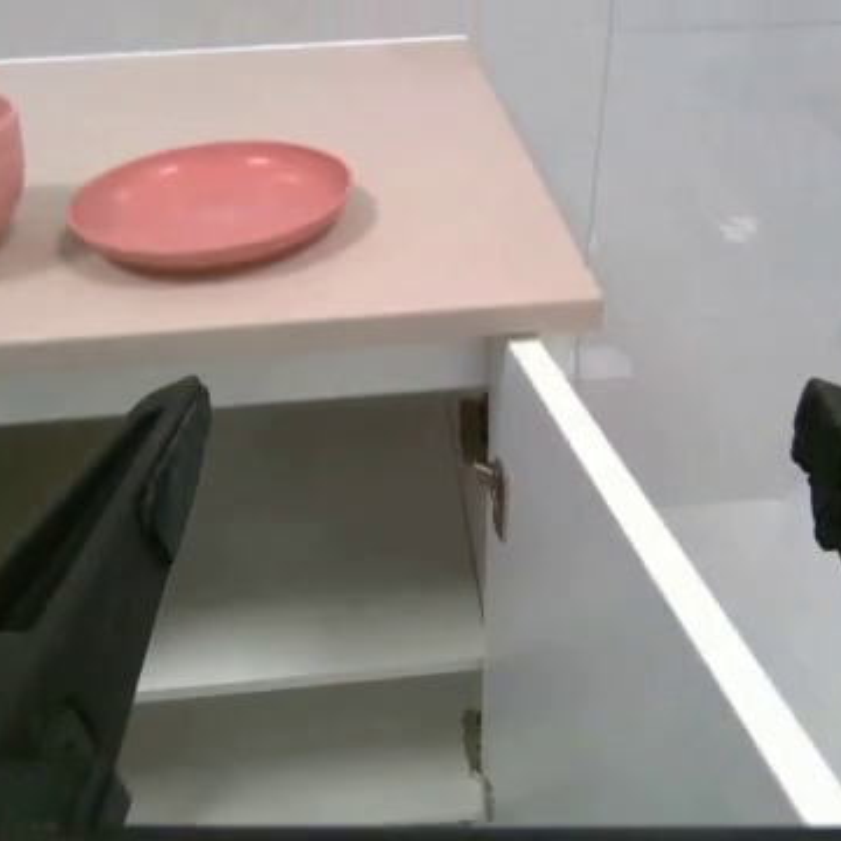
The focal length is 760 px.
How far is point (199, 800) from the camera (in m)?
0.819
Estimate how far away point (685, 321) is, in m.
1.097
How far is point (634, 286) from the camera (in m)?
1.053
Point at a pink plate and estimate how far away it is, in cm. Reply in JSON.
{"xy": [211, 206], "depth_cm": 48.6}
